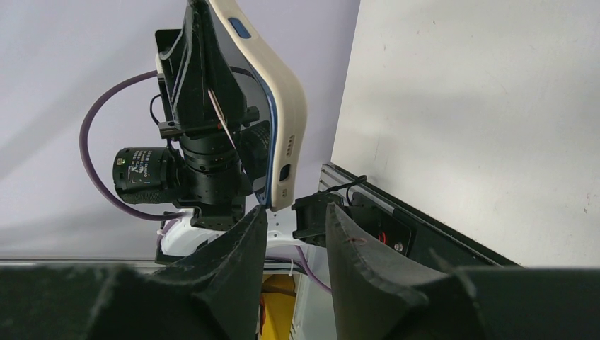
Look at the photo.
Looking at the spot at (122,146) and the spot at (472,315), the one further back is the spot at (122,146).
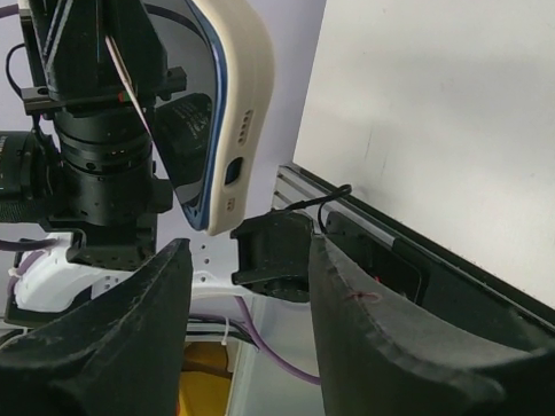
Looking at the spot at (473,62) and the spot at (54,23), the one further back is the spot at (473,62).
